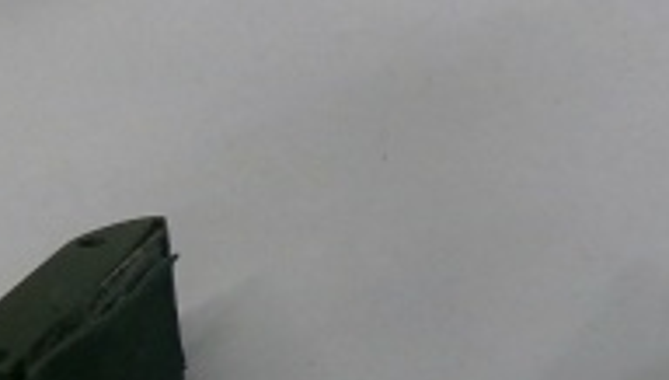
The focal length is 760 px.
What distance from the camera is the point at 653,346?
0.339 ft

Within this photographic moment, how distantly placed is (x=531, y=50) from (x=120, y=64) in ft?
0.23

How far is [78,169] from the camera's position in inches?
5.05

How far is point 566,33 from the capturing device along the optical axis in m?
0.14

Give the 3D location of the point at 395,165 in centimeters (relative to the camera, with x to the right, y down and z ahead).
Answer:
(1.0, -0.4, 12.3)

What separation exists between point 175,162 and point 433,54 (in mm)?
48

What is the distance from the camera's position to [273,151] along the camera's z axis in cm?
12.7

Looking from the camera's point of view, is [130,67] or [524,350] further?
[130,67]

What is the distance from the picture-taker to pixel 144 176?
0.414ft

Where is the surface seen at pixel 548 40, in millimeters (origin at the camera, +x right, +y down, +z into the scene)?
(38, -27, 135)

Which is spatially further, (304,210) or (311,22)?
(311,22)

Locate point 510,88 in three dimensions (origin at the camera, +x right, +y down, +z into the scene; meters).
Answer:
(0.030, -0.017, 0.130)

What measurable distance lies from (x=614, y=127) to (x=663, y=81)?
14 mm

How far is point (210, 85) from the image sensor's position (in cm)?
13.5

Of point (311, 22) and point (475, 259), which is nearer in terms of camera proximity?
point (475, 259)

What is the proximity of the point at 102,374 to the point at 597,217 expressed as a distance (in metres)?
0.08

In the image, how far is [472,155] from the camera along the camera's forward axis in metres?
0.12

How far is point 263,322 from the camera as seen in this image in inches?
4.38

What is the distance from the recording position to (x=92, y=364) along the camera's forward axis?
74mm

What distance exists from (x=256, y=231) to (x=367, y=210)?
0.02 m
